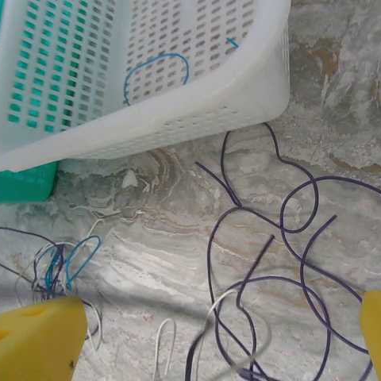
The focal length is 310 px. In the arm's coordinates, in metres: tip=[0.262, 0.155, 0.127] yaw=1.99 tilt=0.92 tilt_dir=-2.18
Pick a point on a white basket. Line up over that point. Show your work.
White basket: pixel (274, 72)
Going straight down, the gripper lands at: (328, 296)
Offset right in the image ~ 0.002 m
Offset up in the image ~ 0.117 m
Image right, in the arm's axes = (cos(yaw), sin(yaw)) = (cos(1.99), sin(1.99)) = (-0.407, 0.913)
Image up, in the arm's axes = (-sin(yaw), cos(yaw)) = (-0.913, -0.407)
Move = offset right * image right + offset up * image up = 0.002 * (-0.407, 0.913) + 0.117 * (-0.913, -0.407) = (-0.108, -0.046) m
New position = tip + move = (0.262, 0.155) + (-0.108, -0.046) = (0.154, 0.109) m
Length of the move = sqrt((-0.108)**2 + (-0.046)**2) = 0.117 m
Lined up before the move (within 0.02 m)? 0.117 >= 0.02, so no
